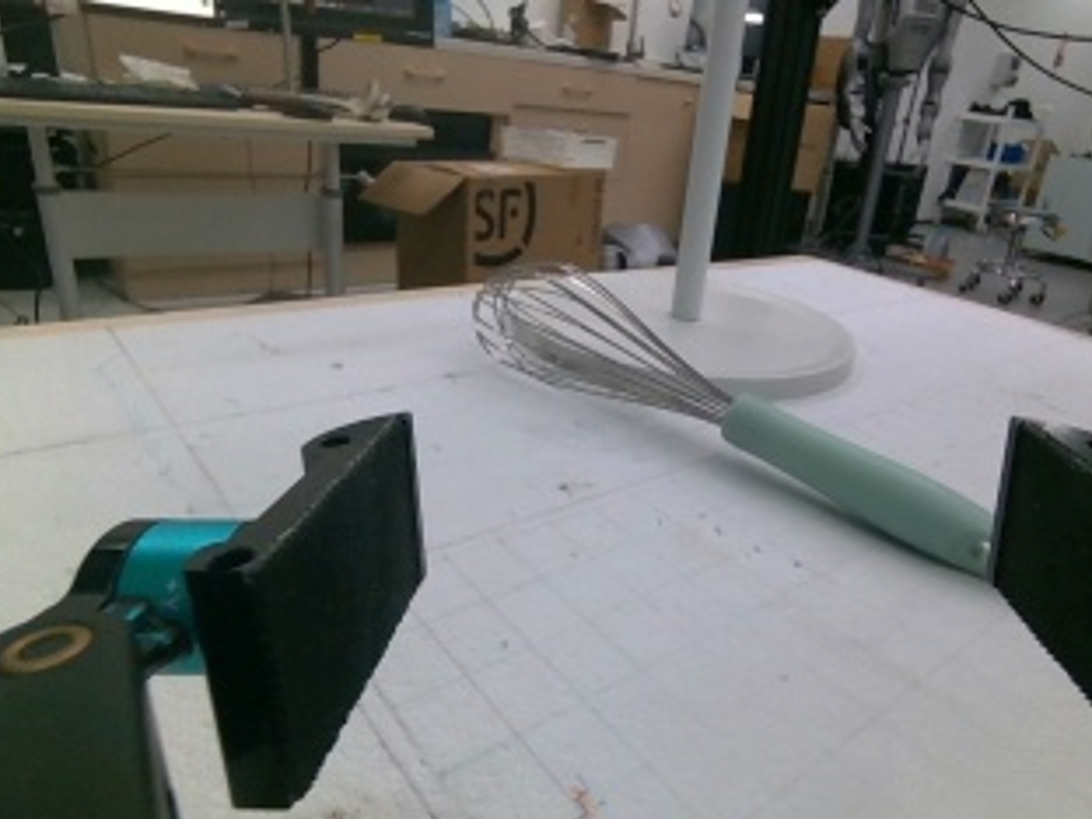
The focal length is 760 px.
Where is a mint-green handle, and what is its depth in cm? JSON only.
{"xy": [876, 488], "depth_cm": 27.6}
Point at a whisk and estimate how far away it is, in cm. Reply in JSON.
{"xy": [621, 358], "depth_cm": 38.9}
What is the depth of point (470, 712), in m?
0.184
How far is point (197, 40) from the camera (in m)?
1.981
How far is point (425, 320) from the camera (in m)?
0.449
